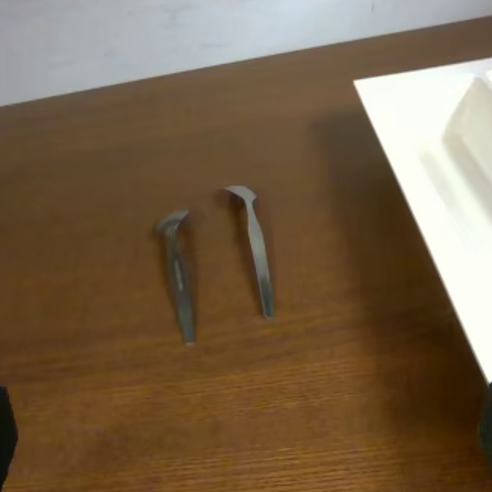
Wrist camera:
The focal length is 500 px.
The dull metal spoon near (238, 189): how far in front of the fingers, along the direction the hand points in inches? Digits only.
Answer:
11.6
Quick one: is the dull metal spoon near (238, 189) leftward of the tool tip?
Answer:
yes
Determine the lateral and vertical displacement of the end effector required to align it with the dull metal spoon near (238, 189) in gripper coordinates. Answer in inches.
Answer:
0.4 left, 2.7 down
